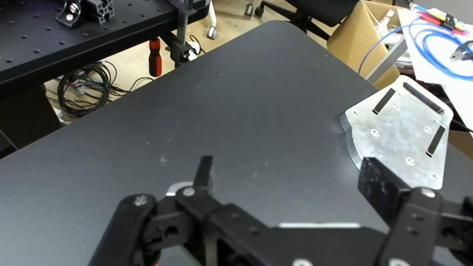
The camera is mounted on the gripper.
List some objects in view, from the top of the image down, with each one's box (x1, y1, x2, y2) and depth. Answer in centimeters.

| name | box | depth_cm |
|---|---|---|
| cardboard box | [327, 0, 403, 89] | 134.6 |
| red screwdriver | [149, 38, 162, 77] | 56.6 |
| silver metal plate | [341, 76, 453, 189] | 49.0 |

